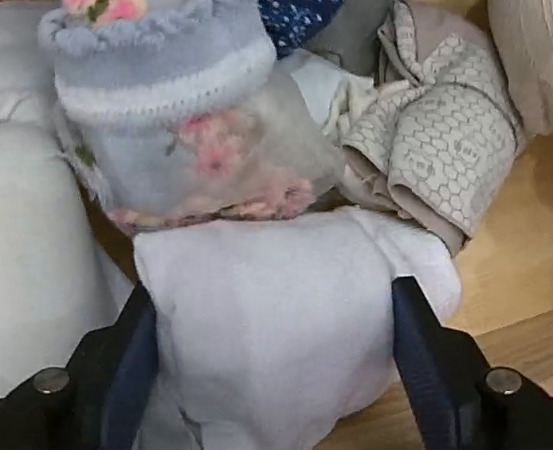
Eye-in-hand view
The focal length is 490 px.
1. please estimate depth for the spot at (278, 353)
10.7 centimetres
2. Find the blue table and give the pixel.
can't see any blue table
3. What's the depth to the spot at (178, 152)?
10.9 centimetres
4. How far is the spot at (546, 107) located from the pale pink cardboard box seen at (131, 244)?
pale pink cardboard box not found
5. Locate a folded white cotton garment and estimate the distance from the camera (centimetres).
(285, 321), 10.7 centimetres
